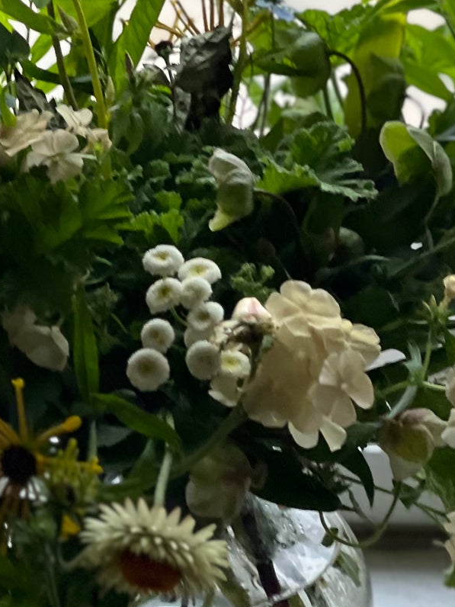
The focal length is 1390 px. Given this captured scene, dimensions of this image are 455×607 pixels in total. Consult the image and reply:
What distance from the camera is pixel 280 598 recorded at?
0.74 m

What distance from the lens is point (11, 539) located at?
1.89 feet

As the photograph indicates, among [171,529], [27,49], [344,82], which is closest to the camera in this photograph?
[171,529]

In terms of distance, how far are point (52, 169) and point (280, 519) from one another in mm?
277

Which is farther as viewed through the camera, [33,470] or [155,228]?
[155,228]

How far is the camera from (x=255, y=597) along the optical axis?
2.40 ft

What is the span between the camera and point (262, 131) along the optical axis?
79cm

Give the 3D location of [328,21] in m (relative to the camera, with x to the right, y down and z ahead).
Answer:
(0.06, -0.16, 0.76)

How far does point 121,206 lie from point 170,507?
0.15 metres

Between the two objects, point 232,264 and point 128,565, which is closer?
point 128,565

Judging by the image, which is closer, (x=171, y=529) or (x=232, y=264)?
(x=171, y=529)

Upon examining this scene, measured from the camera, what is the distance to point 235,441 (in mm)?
648

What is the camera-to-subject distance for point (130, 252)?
66cm

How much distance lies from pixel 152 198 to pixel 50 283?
10 cm

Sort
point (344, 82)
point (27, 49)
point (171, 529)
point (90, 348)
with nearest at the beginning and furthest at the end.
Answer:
point (171, 529)
point (90, 348)
point (27, 49)
point (344, 82)

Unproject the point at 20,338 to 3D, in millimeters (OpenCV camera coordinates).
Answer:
(-88, 14, 595)

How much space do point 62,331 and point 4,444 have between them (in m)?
0.10

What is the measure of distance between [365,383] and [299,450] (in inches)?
4.2

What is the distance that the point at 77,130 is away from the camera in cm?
61

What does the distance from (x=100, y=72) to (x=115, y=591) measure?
0.85 ft

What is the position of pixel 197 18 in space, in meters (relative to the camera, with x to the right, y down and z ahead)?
(-0.02, -0.24, 1.13)

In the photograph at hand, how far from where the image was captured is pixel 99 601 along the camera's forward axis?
1.94 feet

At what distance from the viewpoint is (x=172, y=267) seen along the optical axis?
60cm
